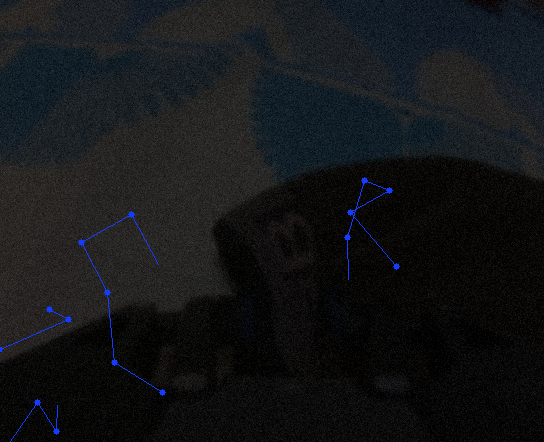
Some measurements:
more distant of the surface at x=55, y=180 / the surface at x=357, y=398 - The surface at x=55, y=180.
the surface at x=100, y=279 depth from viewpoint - 18.4cm.
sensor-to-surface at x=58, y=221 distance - 19.7cm.
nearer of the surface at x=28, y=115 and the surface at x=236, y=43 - The surface at x=28, y=115.
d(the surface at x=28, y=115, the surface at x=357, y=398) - 32.0cm.
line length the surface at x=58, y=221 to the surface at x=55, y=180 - 3.6cm.
